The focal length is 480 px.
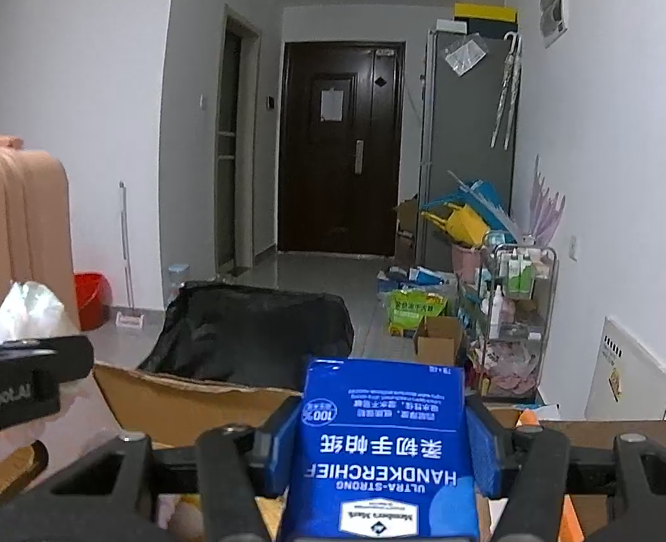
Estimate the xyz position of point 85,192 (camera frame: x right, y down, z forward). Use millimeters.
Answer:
(-1538, -496, 2634)

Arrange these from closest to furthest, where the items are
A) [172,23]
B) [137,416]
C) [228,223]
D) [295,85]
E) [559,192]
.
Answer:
[137,416]
[559,192]
[172,23]
[228,223]
[295,85]

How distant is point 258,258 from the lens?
14.825 feet

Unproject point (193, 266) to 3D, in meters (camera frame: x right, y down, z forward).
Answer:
(-0.952, -0.034, 3.161)

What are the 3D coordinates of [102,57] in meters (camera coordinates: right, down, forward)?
(-1.416, -1.289, 2.427)

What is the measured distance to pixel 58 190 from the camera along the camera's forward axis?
0.402m

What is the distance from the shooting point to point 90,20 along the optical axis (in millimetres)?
2383

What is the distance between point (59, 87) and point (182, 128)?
908mm

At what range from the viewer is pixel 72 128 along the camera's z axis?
8.377ft

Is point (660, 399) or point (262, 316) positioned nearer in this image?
point (660, 399)

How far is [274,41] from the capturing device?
13.971ft

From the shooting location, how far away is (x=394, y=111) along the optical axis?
4.406 m

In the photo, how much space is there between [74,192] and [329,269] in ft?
7.664

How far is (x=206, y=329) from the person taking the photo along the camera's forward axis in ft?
3.936

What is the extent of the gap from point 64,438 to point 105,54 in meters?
2.828

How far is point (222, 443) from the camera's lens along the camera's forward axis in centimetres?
9.2

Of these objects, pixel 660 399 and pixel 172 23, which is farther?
pixel 172 23

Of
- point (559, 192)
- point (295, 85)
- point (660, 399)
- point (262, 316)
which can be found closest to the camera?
point (660, 399)

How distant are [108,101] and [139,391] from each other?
2.702 m

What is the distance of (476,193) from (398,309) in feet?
2.392

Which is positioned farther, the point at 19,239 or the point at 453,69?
the point at 453,69

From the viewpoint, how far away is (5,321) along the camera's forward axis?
158mm

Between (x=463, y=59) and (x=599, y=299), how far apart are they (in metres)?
1.864
